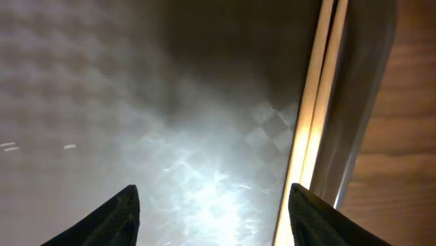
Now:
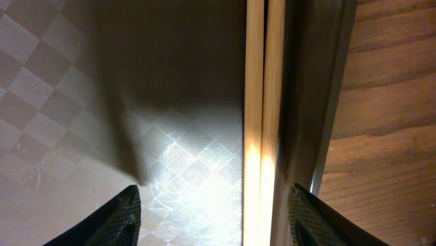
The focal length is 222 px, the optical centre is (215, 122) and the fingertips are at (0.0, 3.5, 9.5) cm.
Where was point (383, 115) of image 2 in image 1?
[399, 140]
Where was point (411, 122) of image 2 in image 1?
[421, 150]
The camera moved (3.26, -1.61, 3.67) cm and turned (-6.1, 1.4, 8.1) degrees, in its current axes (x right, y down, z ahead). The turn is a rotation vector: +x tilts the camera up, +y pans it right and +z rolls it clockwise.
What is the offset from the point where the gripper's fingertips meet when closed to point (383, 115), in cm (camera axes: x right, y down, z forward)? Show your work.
Same point in image 1: (399, 140)
Lens distortion: small
Without the rotation = (399, 140) rotated by (6.1, -1.4, -8.1) degrees = (390, 91)
Disparity in y = 91 - 115 = -24 px
Pixels from centre = 91 - 122 = -31 px
Depth = (focal length * move down - pixels from centre * move ahead) / disparity = (222 * (-1.61) - (-31) * 3.67) / (-24) = (-357.42 - (-113.77)) / (-24) = -243.65 / (-24) = 10.2 cm
Right of the camera = (x - centre x) * depth / focal length = (383 - 215) * 10.2 / 222 = 7.7 cm
Down from the camera = (y - centre y) * depth / focal length = (115 - 122) * 10.2 / 222 = -0.3 cm
Offset = (right, down, depth) - fingertips = (7.7, -0.3, 10.2) - (0.0, 3.5, 9.5) = (7.7, -3.8, 0.7) cm
Between the fingers? no
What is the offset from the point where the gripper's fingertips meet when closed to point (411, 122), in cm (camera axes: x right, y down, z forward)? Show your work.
Same point in image 1: (421, 150)
Lens distortion: small
Without the rotation = (421, 150) rotated by (6.1, -1.4, -8.1) degrees = (411, 98)
Disparity in y = 98 - 122 = -24 px
Pixels from centre = 98 - 122 = -24 px
Depth = (focal length * move down - pixels from centre * move ahead) / disparity = (222 * (-1.61) - (-24) * 3.67) / (-24) = (-357.42 - (-88.08)) / (-24) = -269.34 / (-24) = 11.2 cm
Right of the camera = (x - centre x) * depth / focal length = (411 - 215) * 11.2 / 222 = 9.9 cm
Down from the camera = (y - centre y) * depth / focal length = (122 - 122) * 11.2 / 222 = 0.0 cm
Offset = (right, down, depth) - fingertips = (9.9, 0.0, 11.2) - (0.0, 3.5, 9.5) = (9.9, -3.5, 1.7) cm
Between the fingers? no
